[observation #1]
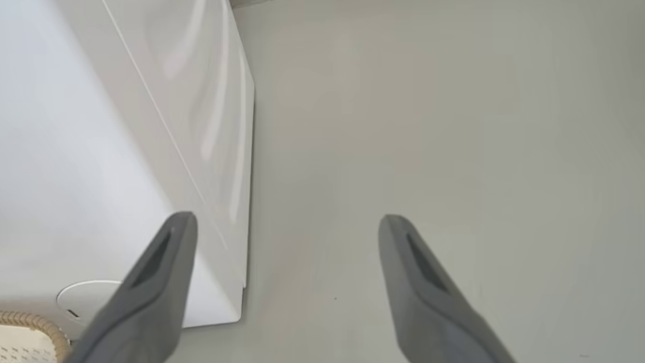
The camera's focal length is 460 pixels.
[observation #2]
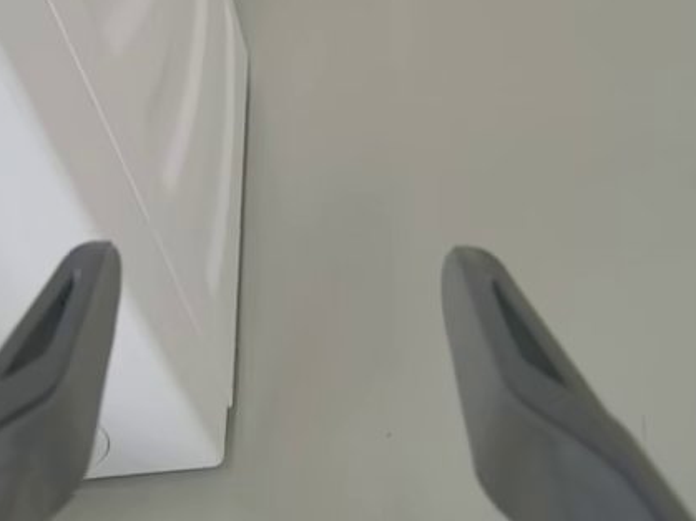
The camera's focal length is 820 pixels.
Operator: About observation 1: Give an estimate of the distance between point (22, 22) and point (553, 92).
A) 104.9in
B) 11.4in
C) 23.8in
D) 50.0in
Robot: C)
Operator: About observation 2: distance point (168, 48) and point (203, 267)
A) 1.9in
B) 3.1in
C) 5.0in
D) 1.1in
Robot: C)
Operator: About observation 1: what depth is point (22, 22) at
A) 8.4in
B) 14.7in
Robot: A)
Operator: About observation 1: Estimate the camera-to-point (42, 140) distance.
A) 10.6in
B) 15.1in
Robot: A)
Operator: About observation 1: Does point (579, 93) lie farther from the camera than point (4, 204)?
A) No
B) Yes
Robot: B)
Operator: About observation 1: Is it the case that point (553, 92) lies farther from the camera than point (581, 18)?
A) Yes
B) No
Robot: B)
